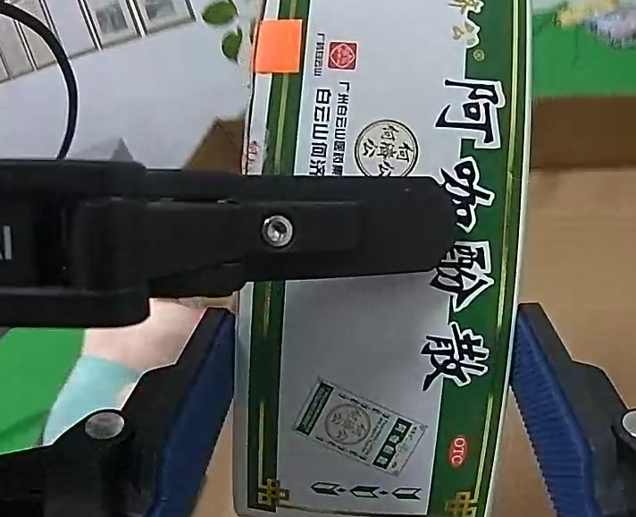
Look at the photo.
**Determine whether the spot at (596,229) or the spot at (54,471) is closer to the camera.**
The spot at (54,471)

**camera to the spot at (619,452) distance pls
In metres, please. Roughly is fine.**
0.07 metres

**Tell me how far into the scene the spot at (618,325) sits, measured from the camera. In metres, please. Roughly is fine.**
0.34 metres

**What's the depth to the spot at (431,139)? In metres, please. Roughly is fine.**
0.11 metres

